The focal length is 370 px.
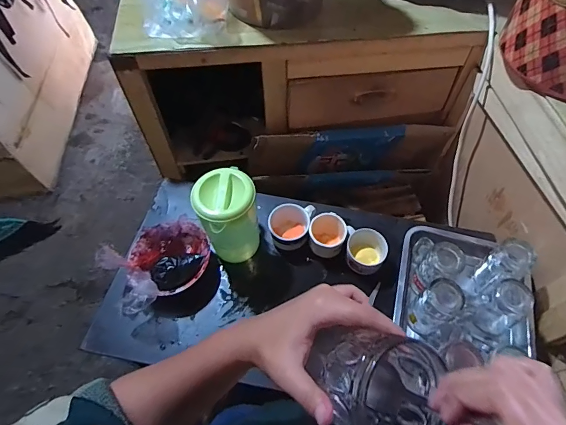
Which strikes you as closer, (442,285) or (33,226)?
(442,285)

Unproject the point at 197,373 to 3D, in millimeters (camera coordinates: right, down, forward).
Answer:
(-77, 148, 368)

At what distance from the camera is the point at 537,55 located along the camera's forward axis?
60.9cm

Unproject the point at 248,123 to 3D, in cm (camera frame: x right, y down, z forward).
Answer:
(-9.5, -26.3, 108.4)

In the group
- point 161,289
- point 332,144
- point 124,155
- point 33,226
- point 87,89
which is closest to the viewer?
point 161,289

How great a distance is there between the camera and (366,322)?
302mm

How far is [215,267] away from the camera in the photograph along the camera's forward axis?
80.9 cm

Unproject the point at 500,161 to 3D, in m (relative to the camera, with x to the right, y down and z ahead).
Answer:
(0.548, -0.129, 0.883)

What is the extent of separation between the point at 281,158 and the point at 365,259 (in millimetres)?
332

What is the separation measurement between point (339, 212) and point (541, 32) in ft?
1.710

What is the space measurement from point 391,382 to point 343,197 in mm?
766

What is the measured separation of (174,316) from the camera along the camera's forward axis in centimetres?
78.2

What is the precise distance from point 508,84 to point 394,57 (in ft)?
0.812

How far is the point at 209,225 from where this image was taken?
65.6 centimetres

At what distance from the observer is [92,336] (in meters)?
0.772

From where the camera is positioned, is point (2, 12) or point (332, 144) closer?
point (332, 144)

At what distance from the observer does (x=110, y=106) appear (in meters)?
2.182

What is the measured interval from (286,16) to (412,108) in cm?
39.6

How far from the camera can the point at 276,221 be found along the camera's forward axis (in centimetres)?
86.6

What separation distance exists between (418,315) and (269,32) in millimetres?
658

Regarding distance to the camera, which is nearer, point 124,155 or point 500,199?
point 500,199

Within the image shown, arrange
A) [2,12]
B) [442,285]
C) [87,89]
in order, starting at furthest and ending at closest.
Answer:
[87,89]
[2,12]
[442,285]

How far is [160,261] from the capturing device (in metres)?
0.760
